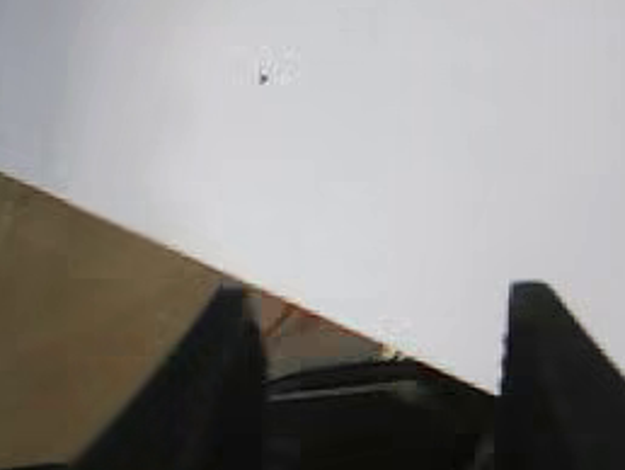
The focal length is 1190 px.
Operator: How far away does pixel [541, 381] sit from the point where this was shot?
Robot: about 98 mm
Operator: Could you estimate how far pixel [85, 61] is from the camera?
Robot: about 425 mm
Operator: How far is pixel [541, 381] located from pixel [52, 396]?
Robot: about 1354 mm
Operator: Depth reading at pixel [52, 396]?
Robot: about 1405 mm
Operator: Give me the depth of pixel [236, 228].
Robot: about 393 mm
Operator: Checking: how far is pixel [139, 362] from my camera right now?
Robot: about 1356 mm
Operator: depth from camera for pixel [328, 284]
Robot: about 376 mm
Operator: What is the Euclidean distance between pixel [85, 61] and pixel [139, 362]?
Robot: about 959 mm
